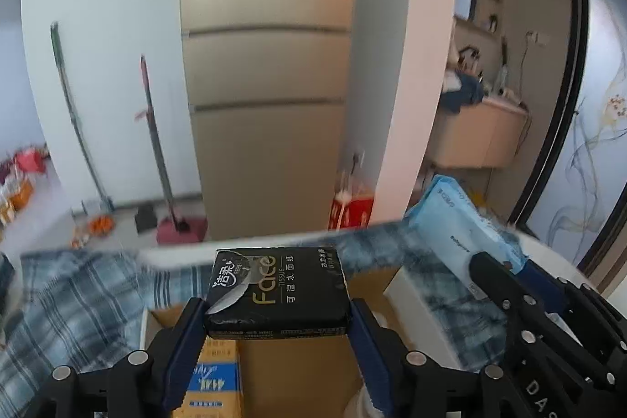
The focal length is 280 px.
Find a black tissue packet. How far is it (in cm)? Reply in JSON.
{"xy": [268, 291], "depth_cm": 12.0}
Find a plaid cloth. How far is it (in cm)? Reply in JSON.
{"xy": [85, 300], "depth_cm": 24.0}
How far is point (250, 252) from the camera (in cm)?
13.7
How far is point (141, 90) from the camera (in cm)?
113.3
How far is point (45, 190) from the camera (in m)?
1.778
